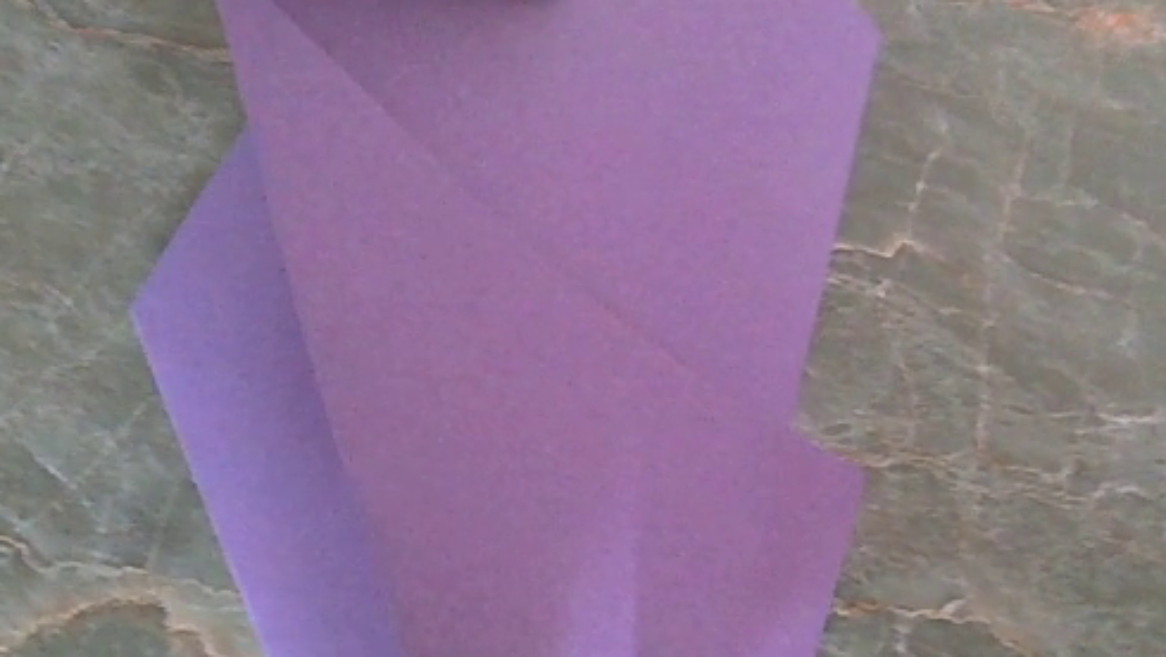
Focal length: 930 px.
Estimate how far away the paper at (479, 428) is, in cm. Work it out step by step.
Physical size: about 8.7 cm
Edge pixels: (175, 417), (803, 441)
Apparent size = sqrt((803 - 175)^2 + (441 - 417)^2) = 628 px
Depth = focal length * physical size / apparent size = 930 * 8.7 / 628 = 12.9 cm
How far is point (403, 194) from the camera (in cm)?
10.9
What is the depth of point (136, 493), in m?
0.124
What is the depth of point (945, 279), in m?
0.146
